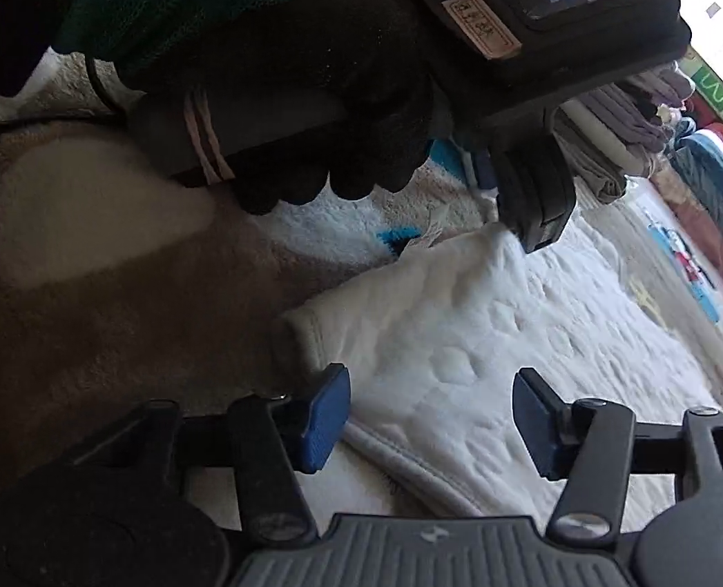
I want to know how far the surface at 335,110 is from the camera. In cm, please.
about 14.0 centimetres
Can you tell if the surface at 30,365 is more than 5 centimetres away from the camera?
yes
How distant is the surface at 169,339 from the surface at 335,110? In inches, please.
about 3.2 inches
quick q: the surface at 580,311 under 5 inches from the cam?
no
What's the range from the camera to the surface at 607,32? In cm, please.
about 11.6 centimetres
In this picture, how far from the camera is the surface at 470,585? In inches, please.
about 1.9 inches
